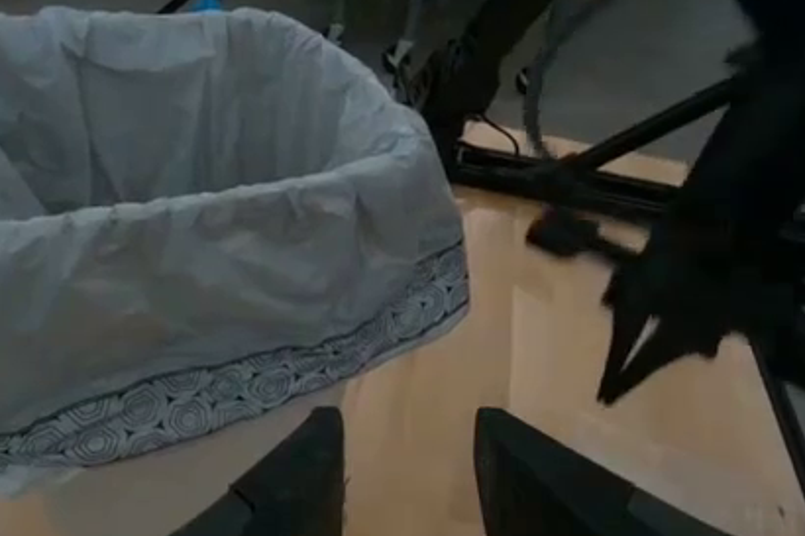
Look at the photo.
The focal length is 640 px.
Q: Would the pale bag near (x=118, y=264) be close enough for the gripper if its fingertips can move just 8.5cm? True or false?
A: False
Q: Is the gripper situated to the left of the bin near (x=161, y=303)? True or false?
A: False
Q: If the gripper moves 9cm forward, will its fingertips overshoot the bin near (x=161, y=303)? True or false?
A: False
